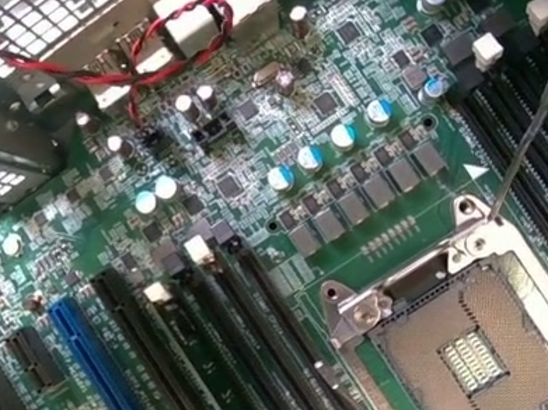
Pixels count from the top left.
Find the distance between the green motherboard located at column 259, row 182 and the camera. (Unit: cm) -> 20.7
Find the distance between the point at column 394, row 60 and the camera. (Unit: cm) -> 20.6
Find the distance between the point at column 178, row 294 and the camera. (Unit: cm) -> 19.8
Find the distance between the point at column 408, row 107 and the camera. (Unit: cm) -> 20.5
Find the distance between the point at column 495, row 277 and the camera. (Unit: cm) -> 19.7
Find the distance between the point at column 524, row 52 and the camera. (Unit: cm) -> 18.4
